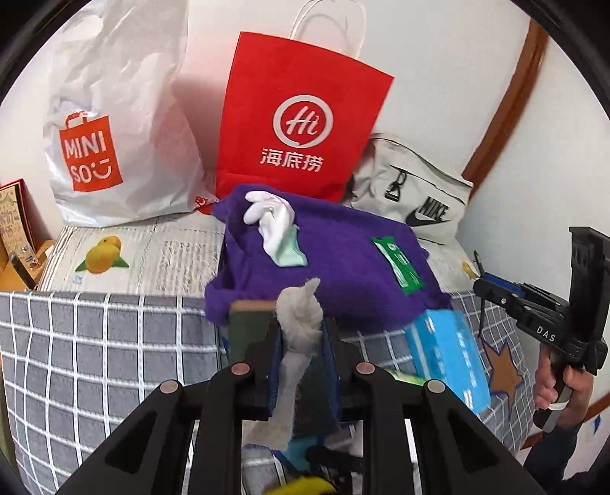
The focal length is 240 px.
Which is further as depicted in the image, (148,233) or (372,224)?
(372,224)

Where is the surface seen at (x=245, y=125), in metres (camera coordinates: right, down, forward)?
(-0.077, -0.193, 0.277)

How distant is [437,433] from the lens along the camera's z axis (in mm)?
46

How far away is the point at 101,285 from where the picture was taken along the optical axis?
8.11 inches

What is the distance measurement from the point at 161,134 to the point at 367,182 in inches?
14.21

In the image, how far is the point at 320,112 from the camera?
0.917 ft

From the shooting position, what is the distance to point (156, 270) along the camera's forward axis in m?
0.250

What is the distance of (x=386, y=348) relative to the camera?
0.277 metres

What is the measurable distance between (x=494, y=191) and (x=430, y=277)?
495 millimetres

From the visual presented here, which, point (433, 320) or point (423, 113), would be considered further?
point (423, 113)

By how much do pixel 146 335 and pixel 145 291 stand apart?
0.060 meters

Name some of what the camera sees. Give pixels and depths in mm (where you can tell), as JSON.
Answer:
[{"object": "bed", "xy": [95, 335]}, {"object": "white glove", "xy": [273, 221], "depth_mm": 302}]

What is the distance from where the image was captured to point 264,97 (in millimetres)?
249

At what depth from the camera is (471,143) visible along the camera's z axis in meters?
0.507

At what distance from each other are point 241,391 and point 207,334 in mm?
167

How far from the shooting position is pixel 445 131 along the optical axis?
467 millimetres

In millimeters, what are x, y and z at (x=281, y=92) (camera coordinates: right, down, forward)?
(-25, -227, 247)

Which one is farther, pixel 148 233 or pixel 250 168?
pixel 250 168
